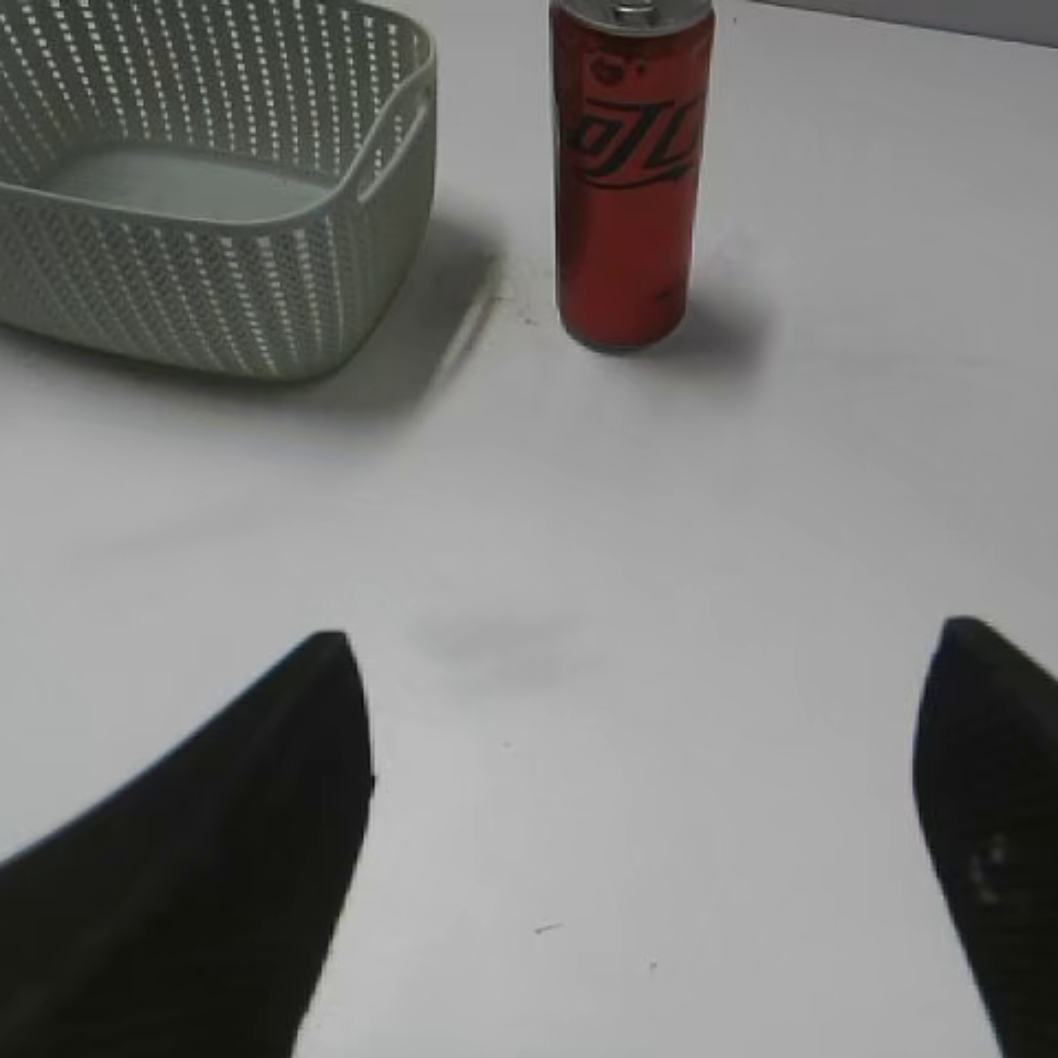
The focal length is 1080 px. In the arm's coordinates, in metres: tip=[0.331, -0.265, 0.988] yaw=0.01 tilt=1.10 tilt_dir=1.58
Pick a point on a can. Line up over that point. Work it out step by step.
Can: pixel (629, 56)
Going straight down, the gripper lands: below the picture
Gap right in the picture ≈ -0.001 m
Gap up in the picture ≈ 0.268 m
Picture right, in the arm's axes = (cos(yaw), sin(yaw)) = (cos(0.01), sin(0.01)) = (1.000, 0.010)
Picture up, in the arm's axes = (-sin(yaw), cos(yaw)) = (-0.010, 1.000)
Move = gap right * picture right + gap up * picture up = -0.001 * (1.000, 0.010) + 0.268 * (-0.010, 1.000) = (-0.004, 0.268) m
New position = tip + move = (0.331, -0.265) + (-0.004, 0.268) = (0.327, 0.003) m
Length of the move = sqrt((-0.004)^2 + 0.268^2) = 0.268 m
Lined up before moving (within 0.02 m)? 0.268 >= 0.02, so no
